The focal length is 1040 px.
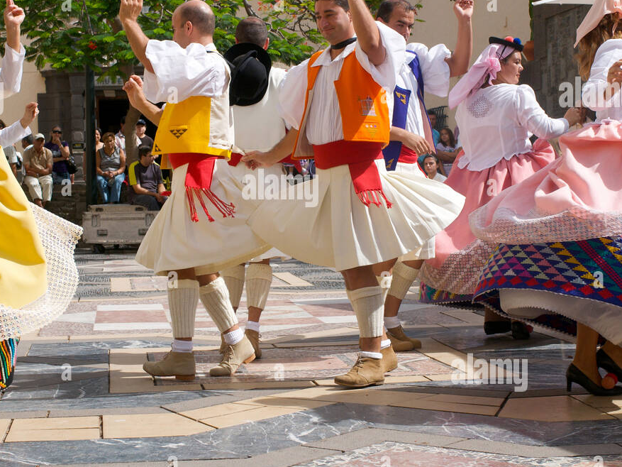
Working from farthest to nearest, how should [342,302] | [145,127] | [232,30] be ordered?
[145,127] → [232,30] → [342,302]

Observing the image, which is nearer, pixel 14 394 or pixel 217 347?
pixel 14 394

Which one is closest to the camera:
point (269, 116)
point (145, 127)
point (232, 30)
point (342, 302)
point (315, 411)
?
point (315, 411)

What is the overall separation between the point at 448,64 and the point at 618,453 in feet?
9.77

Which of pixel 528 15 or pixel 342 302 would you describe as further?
pixel 528 15

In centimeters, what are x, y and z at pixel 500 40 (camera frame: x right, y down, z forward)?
(119, -121, 651)

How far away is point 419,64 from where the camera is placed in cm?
611

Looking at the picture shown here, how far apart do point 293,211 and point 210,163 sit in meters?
0.58

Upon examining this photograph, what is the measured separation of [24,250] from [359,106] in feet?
5.51

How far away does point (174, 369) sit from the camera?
524 cm

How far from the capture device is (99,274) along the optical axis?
447 inches

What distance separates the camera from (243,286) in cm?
633

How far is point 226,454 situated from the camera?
146 inches

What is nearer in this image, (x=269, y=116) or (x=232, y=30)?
(x=269, y=116)

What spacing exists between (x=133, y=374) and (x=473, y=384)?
1.77 m

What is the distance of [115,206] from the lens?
1462cm

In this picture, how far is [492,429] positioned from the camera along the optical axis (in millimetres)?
4094

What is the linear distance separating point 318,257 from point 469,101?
82.2 inches

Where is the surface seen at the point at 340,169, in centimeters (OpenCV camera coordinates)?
(14, -31, 497)

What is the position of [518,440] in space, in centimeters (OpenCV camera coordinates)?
(77, 77, 391)

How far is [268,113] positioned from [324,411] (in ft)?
7.34

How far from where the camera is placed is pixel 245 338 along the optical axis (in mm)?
5448

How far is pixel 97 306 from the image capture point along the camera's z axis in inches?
330
